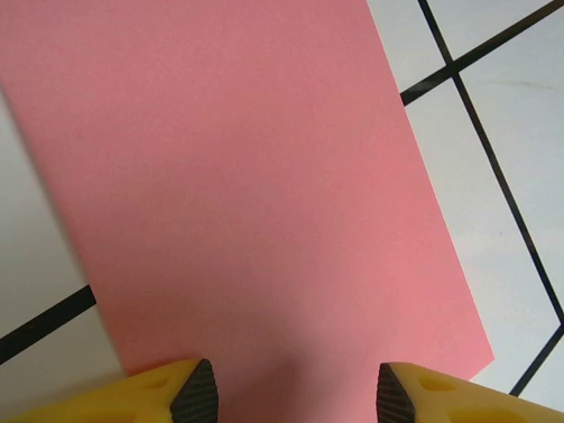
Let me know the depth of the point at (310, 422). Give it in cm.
10.5 cm
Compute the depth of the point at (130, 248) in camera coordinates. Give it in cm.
9.0 cm
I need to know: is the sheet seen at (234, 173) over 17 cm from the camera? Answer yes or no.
No
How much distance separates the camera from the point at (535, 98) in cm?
16.0 cm
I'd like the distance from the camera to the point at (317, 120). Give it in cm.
11.4 cm
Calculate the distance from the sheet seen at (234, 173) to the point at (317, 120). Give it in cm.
2.8 cm
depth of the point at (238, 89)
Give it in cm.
10.5 cm
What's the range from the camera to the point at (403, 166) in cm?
12.6 cm
